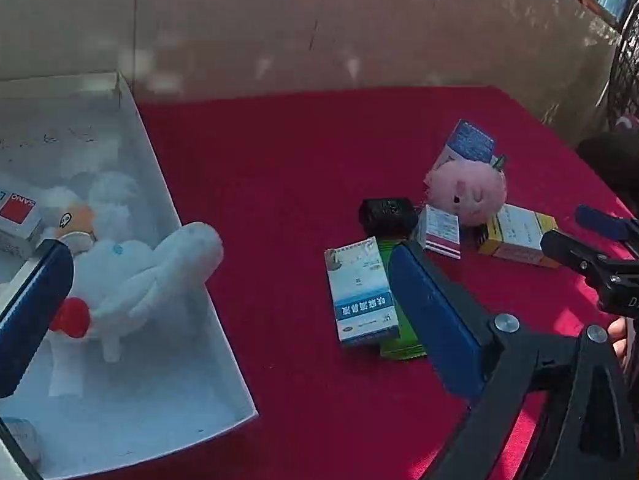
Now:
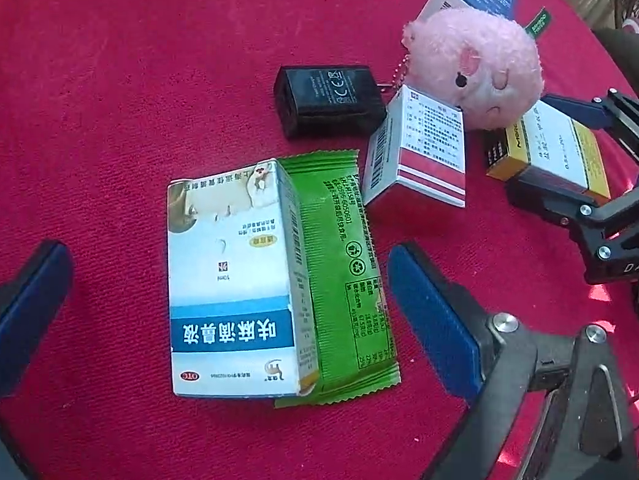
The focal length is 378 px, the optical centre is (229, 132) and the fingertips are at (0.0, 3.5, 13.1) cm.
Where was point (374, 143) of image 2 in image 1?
[413, 233]
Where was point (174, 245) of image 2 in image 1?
[333, 276]
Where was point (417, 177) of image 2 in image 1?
[435, 245]
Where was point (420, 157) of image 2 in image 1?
[436, 237]
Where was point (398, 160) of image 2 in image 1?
[425, 238]
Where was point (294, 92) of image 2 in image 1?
[372, 210]
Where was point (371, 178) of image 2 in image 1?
[413, 247]
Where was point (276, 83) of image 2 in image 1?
[361, 206]
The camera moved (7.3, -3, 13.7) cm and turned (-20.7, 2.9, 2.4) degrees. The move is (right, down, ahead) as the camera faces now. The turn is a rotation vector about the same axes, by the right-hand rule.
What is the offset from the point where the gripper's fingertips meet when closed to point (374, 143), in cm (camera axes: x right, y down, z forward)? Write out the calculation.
In image 1: (413, 233)
Lens distortion: too large to triangulate
Depth by eye: about 15.5 cm
Right of the camera: about 6.3 cm
Down from the camera: about 0.5 cm
From the fingertips = (right, down, depth) - fingertips = (6.3, 0.5, 15.5) - (0.0, 3.5, 13.1) = (6.3, -3.0, 2.4) cm
Would closing now pinch that exact spot? no
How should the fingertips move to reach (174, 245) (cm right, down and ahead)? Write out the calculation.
In image 1: (333, 276)
Lens distortion: too large to triangulate
Depth by eye: about 10.8 cm
Right of the camera: about -1.6 cm
Down from the camera: about 3.4 cm
From the fingertips = (right, down, depth) - fingertips = (-1.6, 3.4, 10.8) - (0.0, 3.5, 13.1) = (-1.6, -0.1, -2.3) cm
Would closing now pinch that exact spot? yes
